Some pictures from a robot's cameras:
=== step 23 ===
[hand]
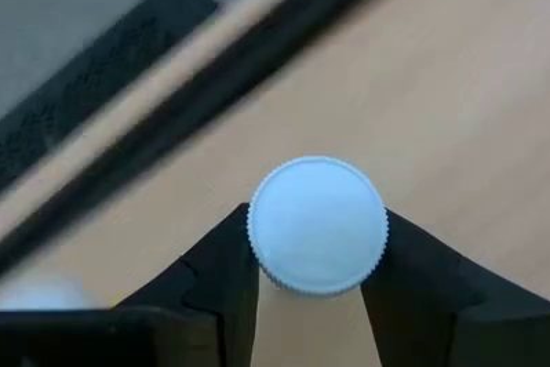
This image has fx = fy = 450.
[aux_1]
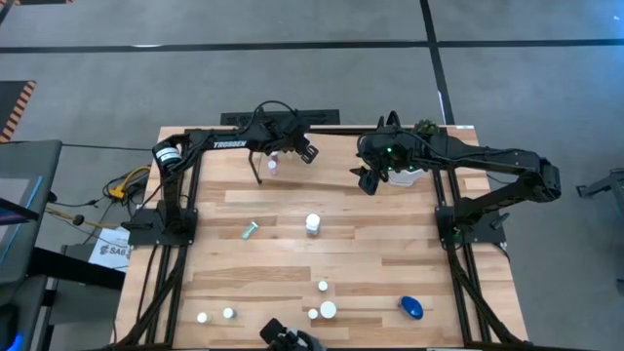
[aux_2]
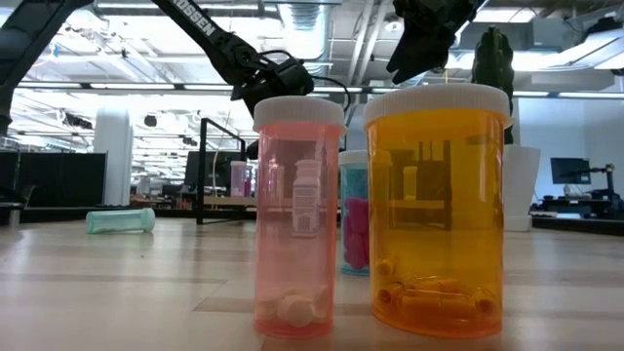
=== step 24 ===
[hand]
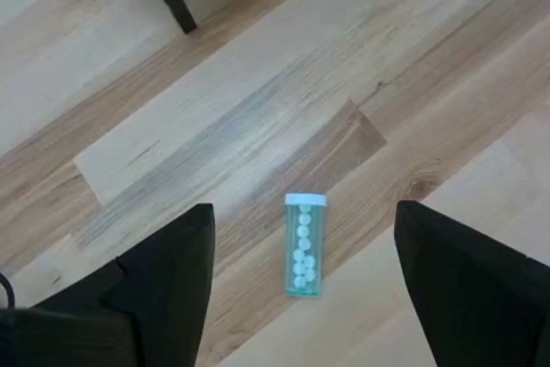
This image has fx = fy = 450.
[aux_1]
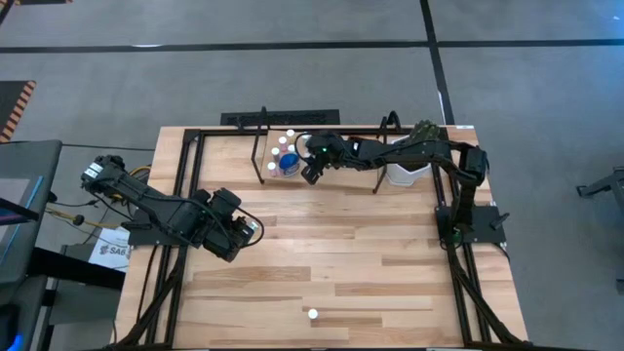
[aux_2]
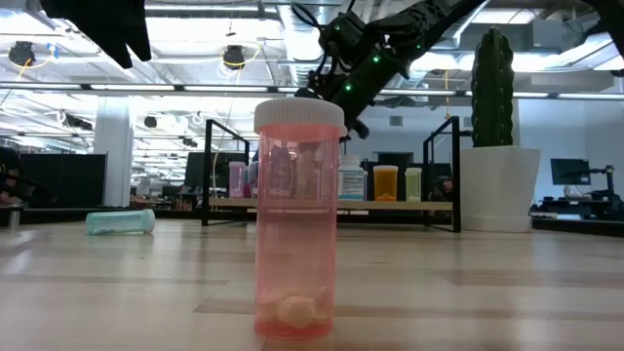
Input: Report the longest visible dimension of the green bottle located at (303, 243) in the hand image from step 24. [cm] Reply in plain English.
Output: I'd put the green bottle located at (303, 243) in the hand image from step 24 at 6.6 cm.
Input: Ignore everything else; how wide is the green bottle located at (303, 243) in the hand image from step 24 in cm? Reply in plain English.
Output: Just about 2.5 cm.
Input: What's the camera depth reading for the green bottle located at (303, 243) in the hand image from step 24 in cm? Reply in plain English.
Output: Close to 28.4 cm.
